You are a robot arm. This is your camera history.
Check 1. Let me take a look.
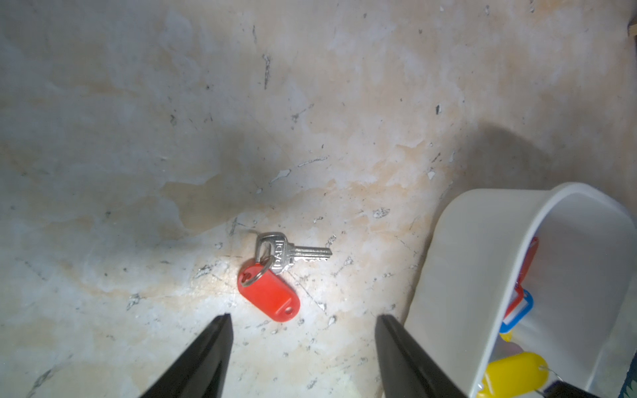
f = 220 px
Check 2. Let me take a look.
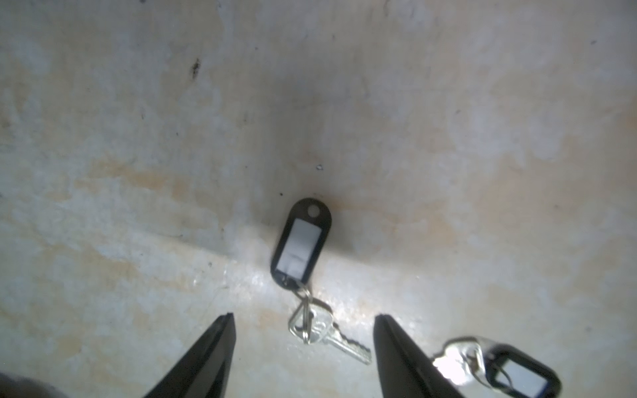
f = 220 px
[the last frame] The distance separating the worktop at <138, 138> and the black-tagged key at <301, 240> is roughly 9.5 cm.
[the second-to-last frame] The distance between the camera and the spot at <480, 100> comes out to 18.2 cm.
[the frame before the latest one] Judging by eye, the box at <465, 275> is 14.6 cm from the camera.
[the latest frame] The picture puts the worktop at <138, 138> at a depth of 11.2 cm.
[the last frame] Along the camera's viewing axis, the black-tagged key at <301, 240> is 11.7 cm out.
